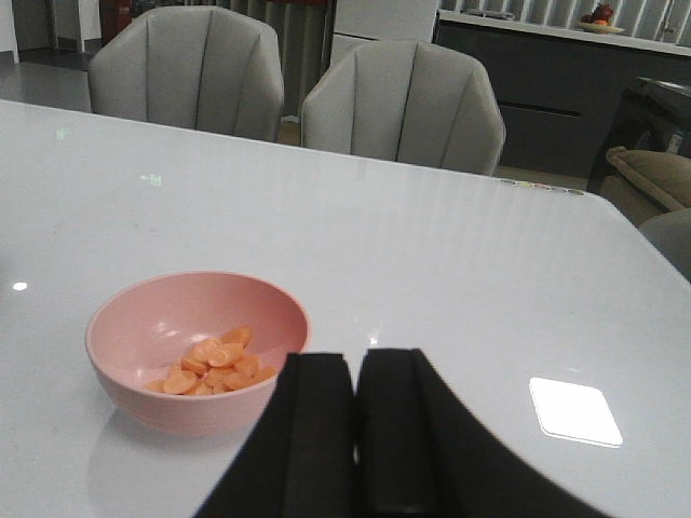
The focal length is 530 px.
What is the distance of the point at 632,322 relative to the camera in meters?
0.531

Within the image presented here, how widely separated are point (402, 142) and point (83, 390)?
108.3 cm

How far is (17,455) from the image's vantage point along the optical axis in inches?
12.01

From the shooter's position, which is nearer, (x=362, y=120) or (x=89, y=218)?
(x=89, y=218)

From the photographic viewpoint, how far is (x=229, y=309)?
401 mm

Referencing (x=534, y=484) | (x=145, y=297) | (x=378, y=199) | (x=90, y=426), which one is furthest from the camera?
(x=378, y=199)

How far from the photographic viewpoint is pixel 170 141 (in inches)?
33.47

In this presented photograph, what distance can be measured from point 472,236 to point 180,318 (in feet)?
1.309

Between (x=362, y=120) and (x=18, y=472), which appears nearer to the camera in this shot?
(x=18, y=472)

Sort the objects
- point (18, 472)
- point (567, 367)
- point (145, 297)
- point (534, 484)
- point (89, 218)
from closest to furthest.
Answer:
point (534, 484) < point (18, 472) < point (145, 297) < point (567, 367) < point (89, 218)

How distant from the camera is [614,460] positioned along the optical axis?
0.362 m

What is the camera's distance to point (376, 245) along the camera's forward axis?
609 mm

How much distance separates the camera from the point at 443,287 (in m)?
0.542

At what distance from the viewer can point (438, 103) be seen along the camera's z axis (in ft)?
4.189

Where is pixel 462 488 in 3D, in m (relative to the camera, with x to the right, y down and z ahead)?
(0.016, 0.032, 0.072)

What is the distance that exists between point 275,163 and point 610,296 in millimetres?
497

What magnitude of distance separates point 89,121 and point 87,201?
33.8 cm

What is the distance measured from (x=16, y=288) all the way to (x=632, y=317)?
571 mm

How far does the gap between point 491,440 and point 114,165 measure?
0.742m

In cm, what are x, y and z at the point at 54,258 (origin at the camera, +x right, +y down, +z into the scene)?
(-26.7, 1.1, 49.8)

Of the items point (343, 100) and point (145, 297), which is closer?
point (145, 297)

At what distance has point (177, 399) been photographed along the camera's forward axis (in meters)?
0.275

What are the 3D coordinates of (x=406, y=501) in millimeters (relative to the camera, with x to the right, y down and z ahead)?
(9, 37, 78)
